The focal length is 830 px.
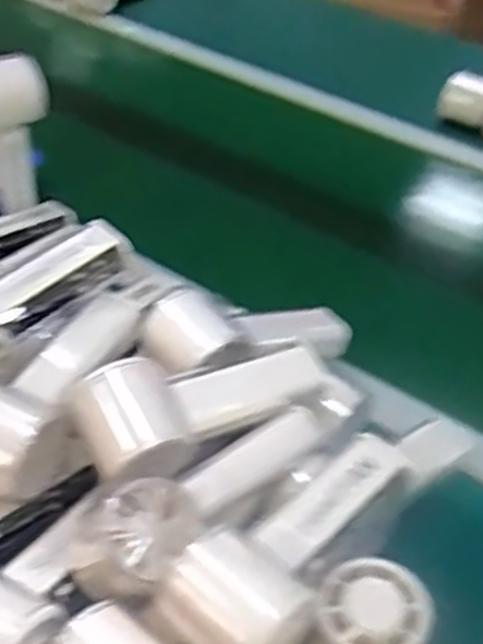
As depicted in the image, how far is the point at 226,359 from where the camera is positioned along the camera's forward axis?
19.89 inches

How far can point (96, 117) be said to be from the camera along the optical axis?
95.8cm

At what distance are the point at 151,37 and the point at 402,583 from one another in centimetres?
101.2

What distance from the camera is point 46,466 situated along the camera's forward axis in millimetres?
474

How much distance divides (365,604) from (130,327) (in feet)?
0.769

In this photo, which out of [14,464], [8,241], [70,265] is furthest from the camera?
[8,241]

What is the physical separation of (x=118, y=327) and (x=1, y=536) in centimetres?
15.1

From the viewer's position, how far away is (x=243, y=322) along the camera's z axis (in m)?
0.571

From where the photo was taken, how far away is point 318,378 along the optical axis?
0.516 meters

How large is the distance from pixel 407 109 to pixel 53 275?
4.370 ft

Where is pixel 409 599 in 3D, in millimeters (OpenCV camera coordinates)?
(85, 141, 415)

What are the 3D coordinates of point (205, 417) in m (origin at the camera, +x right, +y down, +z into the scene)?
(-0.021, 0.056, 0.481)

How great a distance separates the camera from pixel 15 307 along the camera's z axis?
1.652 feet

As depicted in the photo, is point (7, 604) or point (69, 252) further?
point (69, 252)

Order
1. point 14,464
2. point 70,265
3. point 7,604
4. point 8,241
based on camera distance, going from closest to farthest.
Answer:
point 7,604 < point 14,464 < point 70,265 < point 8,241

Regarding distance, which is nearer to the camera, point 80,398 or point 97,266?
point 80,398

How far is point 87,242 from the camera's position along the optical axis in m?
0.530

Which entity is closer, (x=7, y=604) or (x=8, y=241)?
(x=7, y=604)

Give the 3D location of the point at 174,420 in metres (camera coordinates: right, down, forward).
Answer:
(-0.038, 0.057, 0.478)

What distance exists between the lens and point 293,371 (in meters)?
0.512

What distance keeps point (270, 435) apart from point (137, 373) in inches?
3.41

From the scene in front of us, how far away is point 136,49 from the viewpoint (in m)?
1.311

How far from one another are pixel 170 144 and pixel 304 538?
68.6cm
